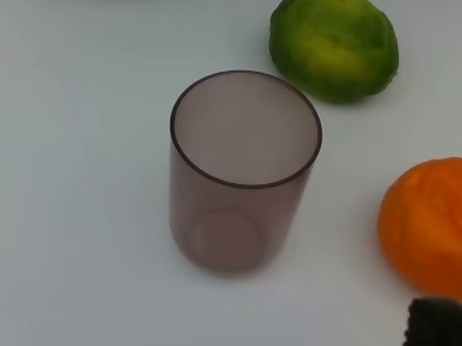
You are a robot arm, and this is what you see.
If the cup and the green fruit at (334, 45) were swept rightward together in the camera's view, which of the green fruit at (334, 45) or the cup would be at the back, liable to be bumped from behind?
=> the cup
To drag the cup away from the green fruit at (334, 45), should I pull it rightward in the picture?
=> no
